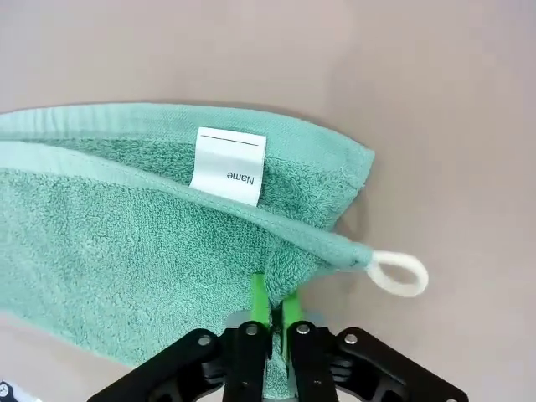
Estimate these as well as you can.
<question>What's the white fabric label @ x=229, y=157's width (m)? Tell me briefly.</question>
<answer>0.03m or so.</answer>
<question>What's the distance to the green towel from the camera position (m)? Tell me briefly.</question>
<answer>Estimated at 0.15m.</answer>
